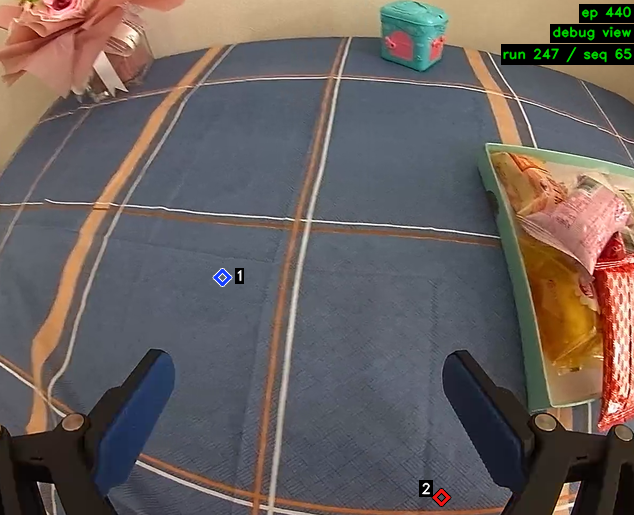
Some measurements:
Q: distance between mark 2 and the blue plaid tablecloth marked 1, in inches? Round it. roughly 9 inches
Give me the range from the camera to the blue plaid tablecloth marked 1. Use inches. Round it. roughly 10 inches
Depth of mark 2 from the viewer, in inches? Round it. roughly 6 inches
